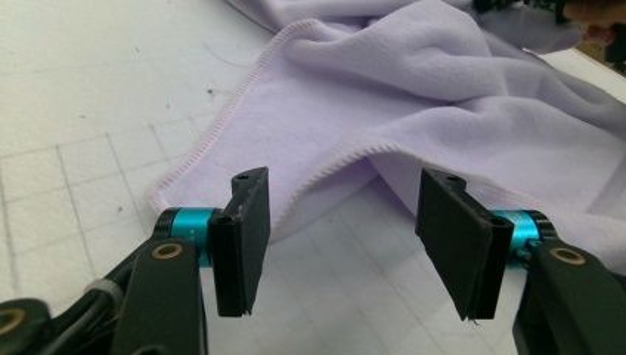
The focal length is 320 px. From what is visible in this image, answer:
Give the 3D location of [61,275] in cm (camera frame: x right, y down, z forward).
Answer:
(-8.6, 3.4, 10.9)

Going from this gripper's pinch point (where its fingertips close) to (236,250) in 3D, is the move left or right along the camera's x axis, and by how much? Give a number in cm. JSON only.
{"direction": "left", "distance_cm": 2.6}

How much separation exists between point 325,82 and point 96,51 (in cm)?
13.6

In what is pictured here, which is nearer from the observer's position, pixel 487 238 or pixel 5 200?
pixel 487 238

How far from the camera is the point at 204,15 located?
24.3 centimetres

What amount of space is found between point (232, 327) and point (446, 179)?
0.087 m

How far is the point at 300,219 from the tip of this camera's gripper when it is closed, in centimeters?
3.8

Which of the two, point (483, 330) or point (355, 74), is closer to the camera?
point (483, 330)

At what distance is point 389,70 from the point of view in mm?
180

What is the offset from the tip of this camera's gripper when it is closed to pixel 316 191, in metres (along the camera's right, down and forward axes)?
(-0.008, -0.001, 0.040)

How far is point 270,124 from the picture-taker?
173mm

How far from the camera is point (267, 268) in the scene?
0.425ft

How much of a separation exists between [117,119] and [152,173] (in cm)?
4.0

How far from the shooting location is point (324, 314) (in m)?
0.123

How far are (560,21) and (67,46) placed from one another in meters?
0.387

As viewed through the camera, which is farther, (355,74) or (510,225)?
(355,74)

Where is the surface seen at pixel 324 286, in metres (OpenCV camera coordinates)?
(0.004, 0.044, 0.131)

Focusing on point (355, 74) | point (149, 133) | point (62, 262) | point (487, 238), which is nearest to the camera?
point (487, 238)

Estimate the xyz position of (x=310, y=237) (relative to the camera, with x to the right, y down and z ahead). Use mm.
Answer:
(-1, 27, 144)

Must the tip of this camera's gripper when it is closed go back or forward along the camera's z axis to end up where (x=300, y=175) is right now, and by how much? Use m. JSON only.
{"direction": "forward", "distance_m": 0.037}

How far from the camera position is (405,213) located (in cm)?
16.7

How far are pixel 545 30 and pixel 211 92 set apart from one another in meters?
0.306

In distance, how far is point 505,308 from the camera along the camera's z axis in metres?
0.146

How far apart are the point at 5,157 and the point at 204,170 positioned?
0.259 ft

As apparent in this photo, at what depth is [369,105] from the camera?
18.6 centimetres

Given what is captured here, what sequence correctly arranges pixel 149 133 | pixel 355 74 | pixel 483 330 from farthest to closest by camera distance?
pixel 355 74, pixel 149 133, pixel 483 330

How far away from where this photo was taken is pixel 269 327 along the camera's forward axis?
0.379 feet
